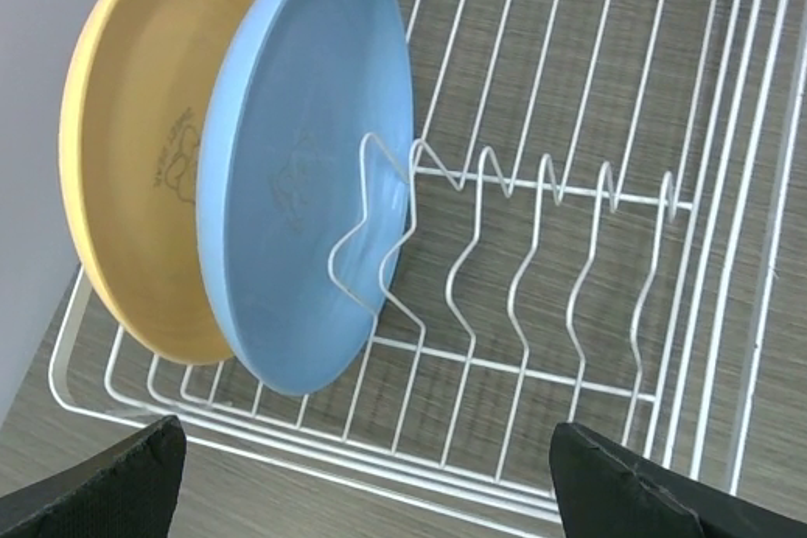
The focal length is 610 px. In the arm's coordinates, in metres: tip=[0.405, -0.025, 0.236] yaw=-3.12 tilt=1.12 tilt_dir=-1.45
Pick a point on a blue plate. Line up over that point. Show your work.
Blue plate: at (314, 76)
Going straight down, the gripper lands at: (453, 477)
Gap right in the image ≈ -0.044 m
Gap up in the image ≈ 0.172 m
Image right, in the arm's axes = (cos(yaw), sin(yaw)) = (cos(-3.12), sin(-3.12)) = (-1.000, -0.022)
Image up, in the arm's axes = (-sin(yaw), cos(yaw)) = (0.022, -1.000)
Move = gap right × image right + gap up × image up = -0.044 × (-1.000, -0.022) + 0.172 × (0.022, -1.000) = (0.048, -0.171) m
Target = tip + move = (0.405, -0.025) + (0.048, -0.171) = (0.453, -0.196) m
Length of the move = √(0.048² + (-0.171)²) = 0.178 m
Lined up to begin with (within 0.02 m)? 0.178 ≥ 0.02, so no
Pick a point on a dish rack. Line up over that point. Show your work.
Dish rack: at (594, 170)
Going straight down, the gripper lands at: (453, 477)
Gap right in the image ≈ 0.093 m
Gap up in the image ≈ 0.182 m
Image right, in the arm's axes = (cos(yaw), sin(yaw)) = (cos(-3.12), sin(-3.12)) = (-1.000, -0.022)
Image up, in the arm's axes = (-sin(yaw), cos(yaw)) = (0.022, -1.000)
Move = gap right × image right + gap up × image up = 0.093 × (-1.000, -0.022) + 0.182 × (0.022, -1.000) = (-0.089, -0.184) m
Target = tip + move = (0.405, -0.025) + (-0.089, -0.184) = (0.316, -0.209) m
Length of the move = √((-0.089)² + (-0.184)²) = 0.204 m
Lined up to begin with (within 0.02 m)? 0.204 ≥ 0.02, so no
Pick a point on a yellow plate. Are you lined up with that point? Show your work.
Yellow plate: at (153, 42)
Going straight down, the gripper lands at: (453, 477)
Gap right in the image ≈ -0.106 m
Gap up in the image ≈ 0.174 m
Image right, in the arm's axes = (cos(yaw), sin(yaw)) = (cos(-3.12), sin(-3.12)) = (-1.000, -0.022)
Image up, in the arm's axes = (-sin(yaw), cos(yaw)) = (0.022, -1.000)
Move = gap right × image right + gap up × image up = -0.106 × (-1.000, -0.022) + 0.174 × (0.022, -1.000) = (0.110, -0.172) m
Target = tip + move = (0.405, -0.025) + (0.110, -0.172) = (0.515, -0.197) m
Length of the move = √(0.110² + (-0.172)²) = 0.204 m
Lined up (within 0.02 m)? 0.204 ≥ 0.02, so no
